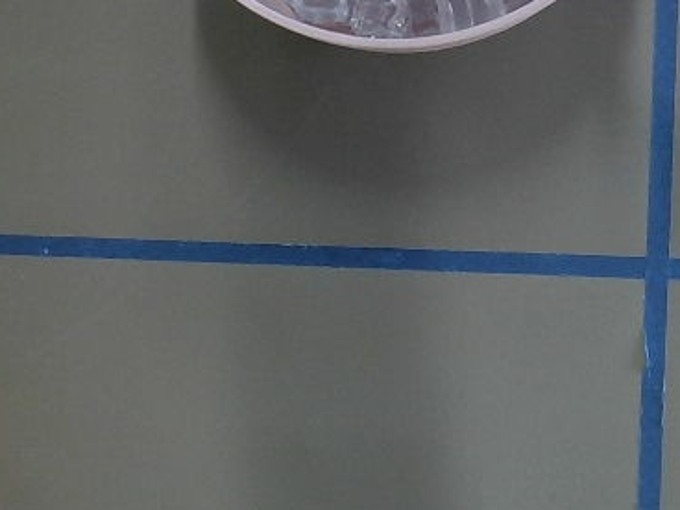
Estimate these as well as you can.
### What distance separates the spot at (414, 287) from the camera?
0.398 metres

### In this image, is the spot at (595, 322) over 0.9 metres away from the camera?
nope

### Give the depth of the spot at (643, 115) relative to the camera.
0.380 metres

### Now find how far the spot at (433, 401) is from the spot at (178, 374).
0.123 metres

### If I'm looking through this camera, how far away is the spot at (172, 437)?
0.417 metres

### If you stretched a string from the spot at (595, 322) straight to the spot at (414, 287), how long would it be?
0.084 metres

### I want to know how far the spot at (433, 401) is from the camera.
0.396 metres

